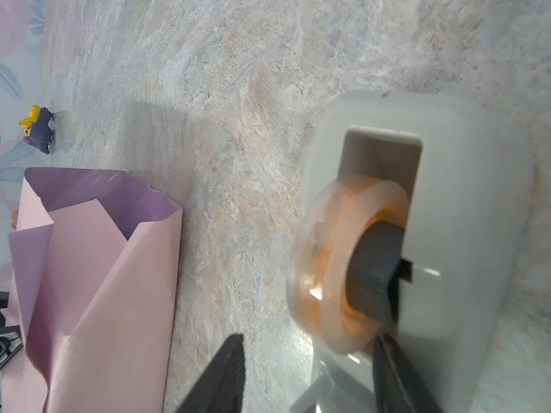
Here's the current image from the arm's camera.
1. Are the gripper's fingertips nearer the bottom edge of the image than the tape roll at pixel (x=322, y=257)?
Yes
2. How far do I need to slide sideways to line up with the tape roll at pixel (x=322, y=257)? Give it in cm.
Right by 0.4 cm
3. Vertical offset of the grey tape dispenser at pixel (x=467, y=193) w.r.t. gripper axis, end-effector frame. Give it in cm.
Up by 5.2 cm
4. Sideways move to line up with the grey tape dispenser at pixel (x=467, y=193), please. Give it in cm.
Right by 3.6 cm
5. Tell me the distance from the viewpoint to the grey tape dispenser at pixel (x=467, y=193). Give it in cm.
7.0 cm
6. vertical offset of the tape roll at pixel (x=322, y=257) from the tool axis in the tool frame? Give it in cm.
Up by 3.5 cm
